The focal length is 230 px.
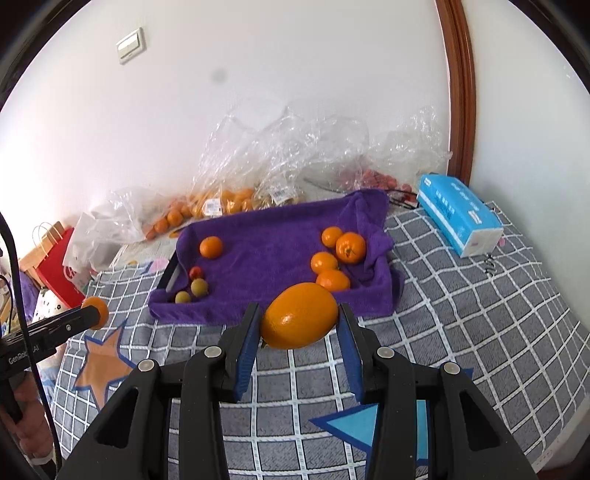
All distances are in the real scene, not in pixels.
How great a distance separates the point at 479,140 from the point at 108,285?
95.4cm

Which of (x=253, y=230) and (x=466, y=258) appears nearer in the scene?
(x=466, y=258)

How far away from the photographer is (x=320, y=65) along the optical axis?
1.232 feet

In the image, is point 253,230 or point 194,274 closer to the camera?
point 194,274

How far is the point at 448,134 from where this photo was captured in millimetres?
460

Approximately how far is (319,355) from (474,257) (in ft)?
0.902

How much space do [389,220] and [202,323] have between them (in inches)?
13.17

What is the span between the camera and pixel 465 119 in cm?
39.4

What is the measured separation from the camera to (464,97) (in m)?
0.356

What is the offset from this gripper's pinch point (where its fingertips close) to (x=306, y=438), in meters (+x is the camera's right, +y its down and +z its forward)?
(0.006, 0.134, 0.026)

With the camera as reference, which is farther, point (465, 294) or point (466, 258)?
point (466, 258)

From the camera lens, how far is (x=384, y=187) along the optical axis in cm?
41.9

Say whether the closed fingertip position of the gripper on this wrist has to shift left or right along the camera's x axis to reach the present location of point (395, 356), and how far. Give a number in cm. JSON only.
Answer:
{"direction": "right", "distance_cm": 3.5}

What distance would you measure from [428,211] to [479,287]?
16.9 centimetres

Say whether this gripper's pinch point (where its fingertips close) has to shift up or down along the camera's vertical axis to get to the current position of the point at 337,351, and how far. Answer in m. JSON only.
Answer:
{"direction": "down", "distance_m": 0.071}

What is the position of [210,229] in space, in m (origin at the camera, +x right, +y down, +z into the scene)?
(-0.171, -0.042, 0.414)

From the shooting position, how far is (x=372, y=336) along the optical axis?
0.087 metres

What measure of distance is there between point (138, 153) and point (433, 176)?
2.314ft

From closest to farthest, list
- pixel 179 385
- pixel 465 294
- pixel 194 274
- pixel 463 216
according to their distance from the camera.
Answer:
pixel 179 385
pixel 465 294
pixel 463 216
pixel 194 274

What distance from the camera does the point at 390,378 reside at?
0.062 meters

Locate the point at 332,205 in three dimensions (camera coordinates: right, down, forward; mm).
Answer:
(59, -80, 393)

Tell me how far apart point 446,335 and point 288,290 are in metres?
0.193

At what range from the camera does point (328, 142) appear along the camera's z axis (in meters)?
0.355

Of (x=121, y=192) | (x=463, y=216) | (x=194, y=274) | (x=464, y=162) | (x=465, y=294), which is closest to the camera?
(x=465, y=294)

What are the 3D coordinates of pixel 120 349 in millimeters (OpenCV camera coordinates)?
(-281, 154, 249)

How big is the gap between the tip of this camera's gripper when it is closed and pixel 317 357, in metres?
0.126

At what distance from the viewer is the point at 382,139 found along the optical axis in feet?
1.499
